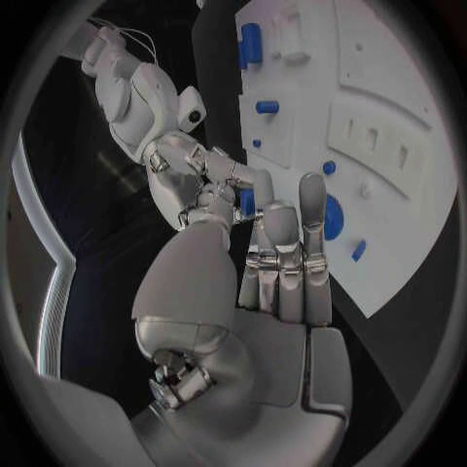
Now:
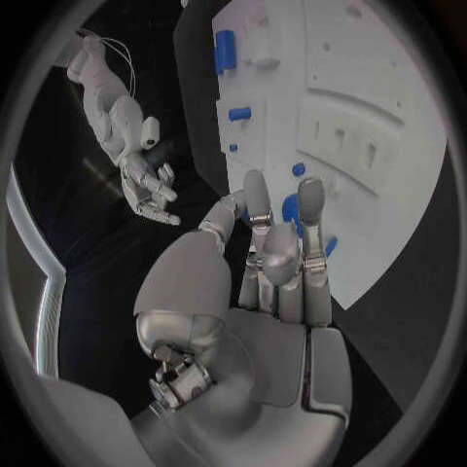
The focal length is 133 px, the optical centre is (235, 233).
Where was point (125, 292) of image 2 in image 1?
[136, 286]
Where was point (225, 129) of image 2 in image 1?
[248, 124]
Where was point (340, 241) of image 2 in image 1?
[368, 245]
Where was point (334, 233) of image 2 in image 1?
[362, 236]
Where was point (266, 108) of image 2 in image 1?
[295, 103]
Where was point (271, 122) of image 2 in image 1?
[301, 117]
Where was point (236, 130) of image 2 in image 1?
[261, 125]
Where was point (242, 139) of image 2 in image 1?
[267, 134]
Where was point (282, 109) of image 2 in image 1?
[313, 104]
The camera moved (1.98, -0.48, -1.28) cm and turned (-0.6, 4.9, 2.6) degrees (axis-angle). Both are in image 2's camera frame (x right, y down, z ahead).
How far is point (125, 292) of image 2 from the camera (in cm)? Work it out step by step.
Match in image 1: (136, 286)
Lens distortion: too large to triangulate
Depth ≈ 64.0 cm
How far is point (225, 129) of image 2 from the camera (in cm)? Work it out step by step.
Match in image 1: (248, 124)
Lens distortion: too large to triangulate
Depth ≈ 23.6 cm
